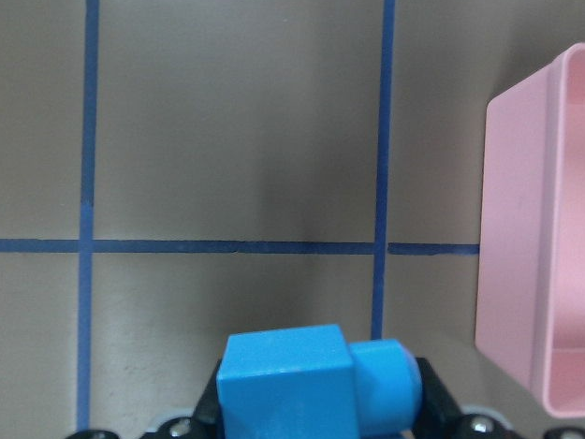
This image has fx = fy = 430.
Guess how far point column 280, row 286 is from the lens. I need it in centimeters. 36.4 cm
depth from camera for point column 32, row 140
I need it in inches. 13.2 in
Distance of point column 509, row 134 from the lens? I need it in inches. 13.5 in
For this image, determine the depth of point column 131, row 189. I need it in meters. 0.347 m
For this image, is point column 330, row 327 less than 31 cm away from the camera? Yep
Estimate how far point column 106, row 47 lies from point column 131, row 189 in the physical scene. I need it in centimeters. 11.3 cm
